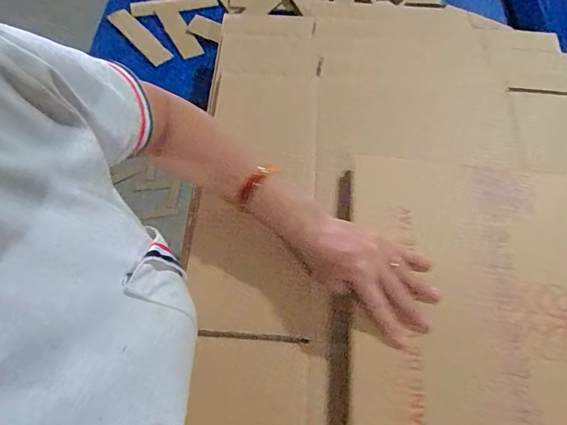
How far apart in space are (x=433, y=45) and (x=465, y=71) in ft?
0.23

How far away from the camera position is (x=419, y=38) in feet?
2.27

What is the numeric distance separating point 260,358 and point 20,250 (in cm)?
28.1

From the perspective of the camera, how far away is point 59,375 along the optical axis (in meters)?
0.24

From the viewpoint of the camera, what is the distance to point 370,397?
39.9cm

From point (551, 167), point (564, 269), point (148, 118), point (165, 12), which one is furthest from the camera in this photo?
point (165, 12)

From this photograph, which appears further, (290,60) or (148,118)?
(290,60)

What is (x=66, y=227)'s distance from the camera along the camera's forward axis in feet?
0.85

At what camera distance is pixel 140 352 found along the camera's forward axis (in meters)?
0.29

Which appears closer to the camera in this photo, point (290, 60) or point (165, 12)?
point (290, 60)

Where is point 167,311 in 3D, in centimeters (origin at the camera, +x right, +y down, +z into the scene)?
(-8.2, 7.0, 31.3)

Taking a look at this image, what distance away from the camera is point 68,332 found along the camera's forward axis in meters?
0.24

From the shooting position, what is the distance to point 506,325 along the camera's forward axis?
1.427ft

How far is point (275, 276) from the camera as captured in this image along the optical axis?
480 mm

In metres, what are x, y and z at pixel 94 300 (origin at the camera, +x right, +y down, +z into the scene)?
(-0.113, 0.052, 0.263)

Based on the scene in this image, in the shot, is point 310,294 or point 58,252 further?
point 310,294

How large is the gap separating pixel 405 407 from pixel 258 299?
0.18m

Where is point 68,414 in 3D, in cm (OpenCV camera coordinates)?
(-11.7, 11.0, 24.0)

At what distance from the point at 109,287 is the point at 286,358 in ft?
0.75

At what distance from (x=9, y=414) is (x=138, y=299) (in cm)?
9.5

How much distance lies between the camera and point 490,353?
421 millimetres

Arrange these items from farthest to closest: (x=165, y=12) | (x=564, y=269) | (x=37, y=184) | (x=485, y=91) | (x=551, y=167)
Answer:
(x=165, y=12)
(x=485, y=91)
(x=551, y=167)
(x=564, y=269)
(x=37, y=184)
